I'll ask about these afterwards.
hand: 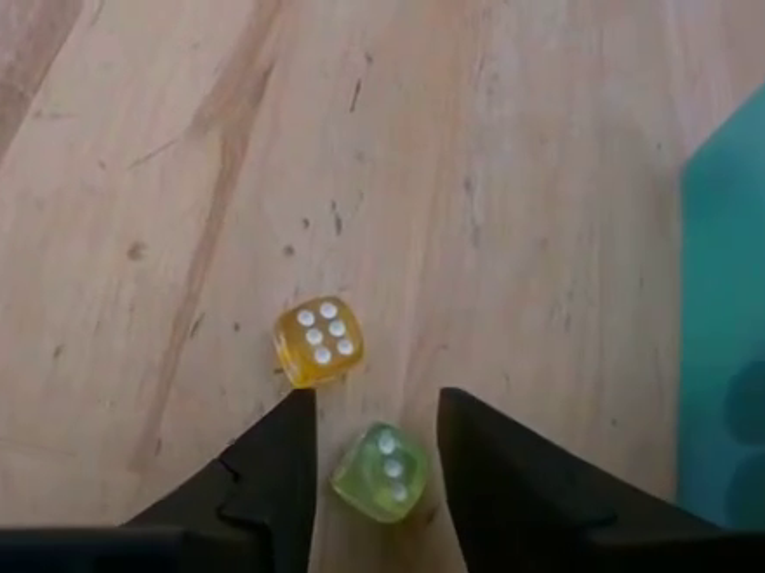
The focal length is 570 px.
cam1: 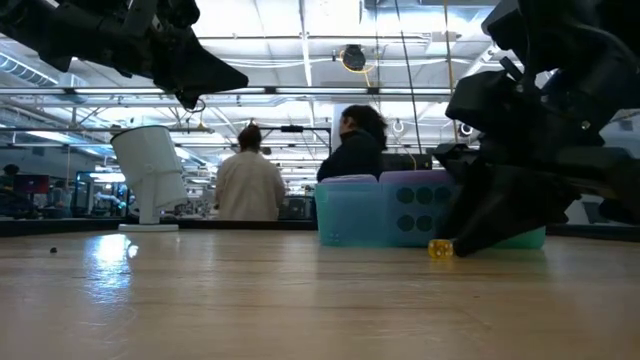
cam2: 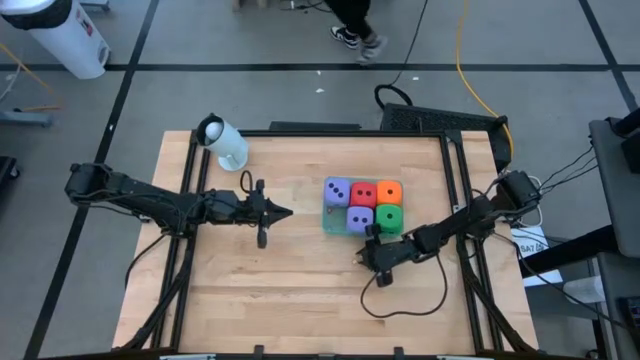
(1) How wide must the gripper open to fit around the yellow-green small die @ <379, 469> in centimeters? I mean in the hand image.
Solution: about 1.5 centimeters
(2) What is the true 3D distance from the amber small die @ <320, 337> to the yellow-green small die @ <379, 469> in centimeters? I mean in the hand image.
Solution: about 2.6 centimeters
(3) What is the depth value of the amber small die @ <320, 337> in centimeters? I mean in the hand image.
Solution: about 10.4 centimeters
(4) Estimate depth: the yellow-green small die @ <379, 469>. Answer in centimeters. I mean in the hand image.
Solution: about 9.9 centimeters
